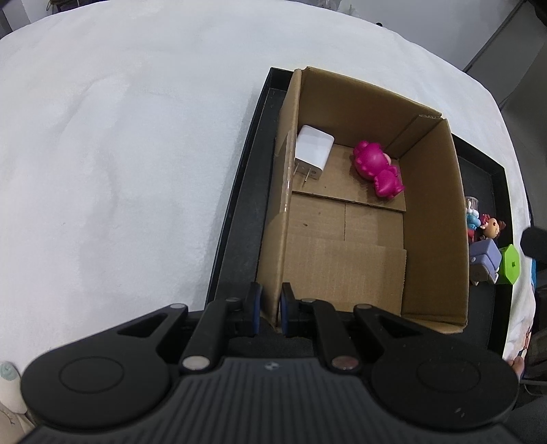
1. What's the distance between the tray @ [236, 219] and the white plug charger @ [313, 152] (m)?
Best guess: 0.096 m.
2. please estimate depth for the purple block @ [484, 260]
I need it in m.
It's 0.238 m away.
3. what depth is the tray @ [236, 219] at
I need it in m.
The tray @ [236, 219] sits about 0.236 m away.
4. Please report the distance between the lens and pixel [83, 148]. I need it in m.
Depth: 0.235 m.
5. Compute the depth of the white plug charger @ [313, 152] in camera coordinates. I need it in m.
Maybe 0.235 m.
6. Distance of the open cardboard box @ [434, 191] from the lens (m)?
0.204 m or so.
